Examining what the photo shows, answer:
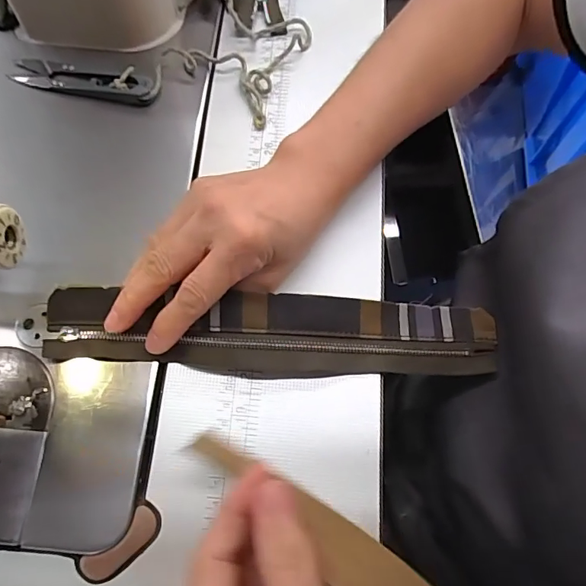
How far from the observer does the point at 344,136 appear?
0.273 metres

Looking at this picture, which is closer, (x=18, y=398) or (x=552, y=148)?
(x=18, y=398)

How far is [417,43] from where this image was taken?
0.957 ft

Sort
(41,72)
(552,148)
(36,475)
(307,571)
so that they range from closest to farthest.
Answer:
(307,571)
(36,475)
(41,72)
(552,148)

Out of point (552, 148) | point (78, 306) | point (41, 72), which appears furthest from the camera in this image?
point (552, 148)

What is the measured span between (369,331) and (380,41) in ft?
0.585

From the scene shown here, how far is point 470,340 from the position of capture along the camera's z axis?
26.9 cm

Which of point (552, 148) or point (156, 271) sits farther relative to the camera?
point (552, 148)

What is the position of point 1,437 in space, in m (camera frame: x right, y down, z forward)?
(-0.154, 0.077, 0.224)

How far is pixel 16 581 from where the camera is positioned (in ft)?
0.641

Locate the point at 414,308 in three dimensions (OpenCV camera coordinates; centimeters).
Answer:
(7.1, 1.1, 27.2)

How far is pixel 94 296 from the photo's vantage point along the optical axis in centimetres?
25.1

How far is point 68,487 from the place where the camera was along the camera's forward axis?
0.711 ft

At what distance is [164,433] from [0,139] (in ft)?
0.790

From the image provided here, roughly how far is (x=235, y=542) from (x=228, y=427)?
8.1cm

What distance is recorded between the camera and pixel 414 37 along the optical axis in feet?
0.963

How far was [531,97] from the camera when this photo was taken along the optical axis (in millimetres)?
649

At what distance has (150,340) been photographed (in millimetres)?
240

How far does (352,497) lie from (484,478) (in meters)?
0.088

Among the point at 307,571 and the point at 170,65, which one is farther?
the point at 170,65

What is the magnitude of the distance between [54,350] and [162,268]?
0.081 metres

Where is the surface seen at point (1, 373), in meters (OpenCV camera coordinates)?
(-0.161, 0.044, 0.237)

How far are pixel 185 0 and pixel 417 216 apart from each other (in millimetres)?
1050
